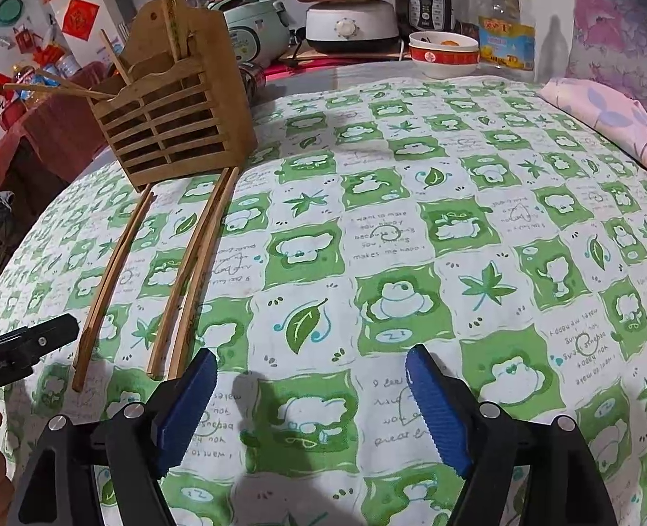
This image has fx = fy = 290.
Relative to the camera, the spot at (400, 249) is deeper than the spot at (505, 334) by 43 millimeters.
Of the spot at (474, 187) and the spot at (548, 321), the one in front from the camera's view is the spot at (548, 321).
Between the spot at (351, 357) and the spot at (477, 217), the lens is nearest to the spot at (351, 357).
Measured from the camera, the spot at (78, 309) is 170 millimeters away.
